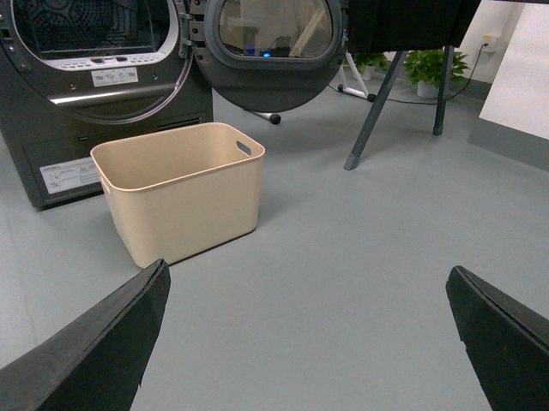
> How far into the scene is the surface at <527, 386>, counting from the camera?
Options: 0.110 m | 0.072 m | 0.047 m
0.072 m
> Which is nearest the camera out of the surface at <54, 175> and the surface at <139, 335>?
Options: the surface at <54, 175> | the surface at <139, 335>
the surface at <139, 335>
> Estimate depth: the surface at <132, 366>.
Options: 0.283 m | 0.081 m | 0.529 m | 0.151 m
0.081 m
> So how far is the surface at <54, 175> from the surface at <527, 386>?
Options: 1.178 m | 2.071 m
1.178 m
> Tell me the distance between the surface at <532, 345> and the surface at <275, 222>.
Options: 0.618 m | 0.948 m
0.948 m
